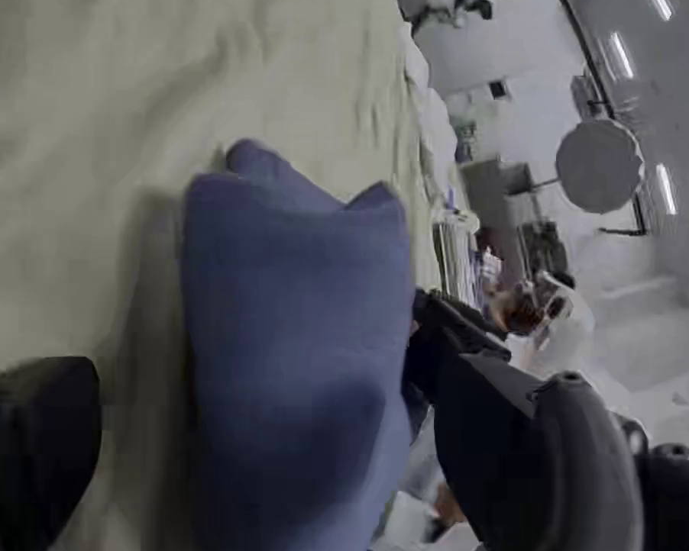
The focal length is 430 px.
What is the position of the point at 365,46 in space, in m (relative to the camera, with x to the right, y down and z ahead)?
(0.031, -0.255, 0.446)

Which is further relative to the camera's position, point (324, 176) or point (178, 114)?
point (324, 176)

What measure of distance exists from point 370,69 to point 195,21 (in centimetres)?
32.6

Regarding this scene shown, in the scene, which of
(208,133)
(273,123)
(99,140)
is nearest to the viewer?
(99,140)

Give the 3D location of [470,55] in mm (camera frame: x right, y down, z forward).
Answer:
(1563, -2439, 4503)

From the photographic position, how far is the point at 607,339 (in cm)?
773.4

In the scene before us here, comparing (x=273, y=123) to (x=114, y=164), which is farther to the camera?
(x=273, y=123)

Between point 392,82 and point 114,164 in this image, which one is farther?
point 392,82

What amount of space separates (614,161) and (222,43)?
3.950 m

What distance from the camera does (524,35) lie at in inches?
171.99

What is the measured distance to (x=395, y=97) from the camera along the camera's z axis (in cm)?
53.3

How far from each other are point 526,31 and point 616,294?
5.650 metres

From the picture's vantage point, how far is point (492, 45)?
14.525ft

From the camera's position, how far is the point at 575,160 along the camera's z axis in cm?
353.0

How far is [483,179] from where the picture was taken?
142.17 inches

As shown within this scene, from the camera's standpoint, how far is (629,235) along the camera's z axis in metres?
7.596

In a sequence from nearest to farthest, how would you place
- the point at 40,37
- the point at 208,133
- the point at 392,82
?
the point at 40,37 → the point at 208,133 → the point at 392,82

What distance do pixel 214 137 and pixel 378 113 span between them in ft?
1.036

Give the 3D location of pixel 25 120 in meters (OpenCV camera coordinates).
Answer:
(-0.078, -0.035, 0.082)

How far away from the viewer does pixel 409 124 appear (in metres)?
0.583

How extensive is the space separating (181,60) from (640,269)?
9463 mm

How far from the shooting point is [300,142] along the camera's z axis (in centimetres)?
24.4

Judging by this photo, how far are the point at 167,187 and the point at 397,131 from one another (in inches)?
16.40
